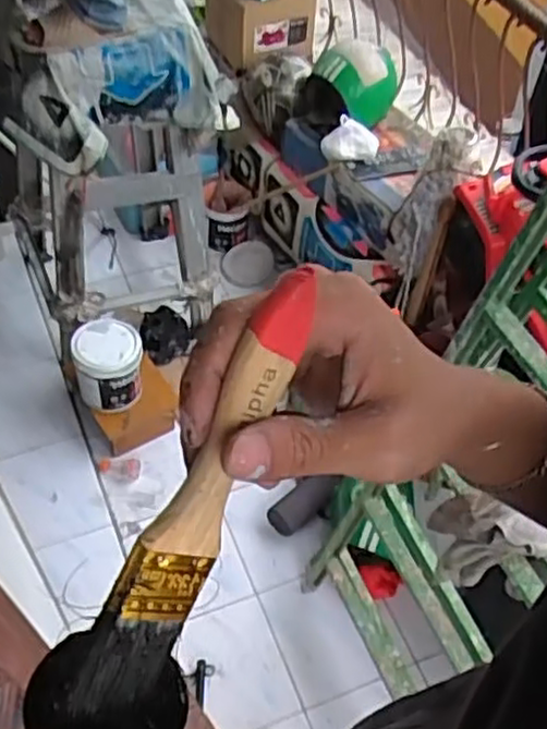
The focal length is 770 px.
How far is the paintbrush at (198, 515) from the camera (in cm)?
25.8
